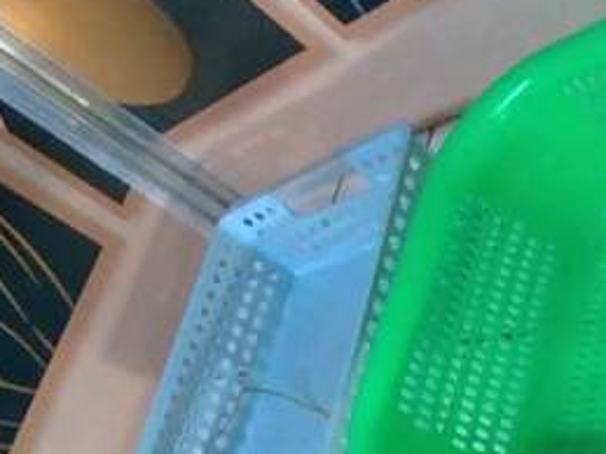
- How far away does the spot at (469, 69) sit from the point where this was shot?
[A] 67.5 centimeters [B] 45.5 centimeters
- [A]
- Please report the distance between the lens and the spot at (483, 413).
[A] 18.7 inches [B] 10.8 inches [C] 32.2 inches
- [A]
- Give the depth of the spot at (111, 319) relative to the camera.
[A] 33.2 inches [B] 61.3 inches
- [A]
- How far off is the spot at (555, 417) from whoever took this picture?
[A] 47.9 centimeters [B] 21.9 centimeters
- [A]
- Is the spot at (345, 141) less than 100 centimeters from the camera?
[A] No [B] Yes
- [B]
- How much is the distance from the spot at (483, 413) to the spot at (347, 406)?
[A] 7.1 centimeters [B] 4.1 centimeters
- [A]
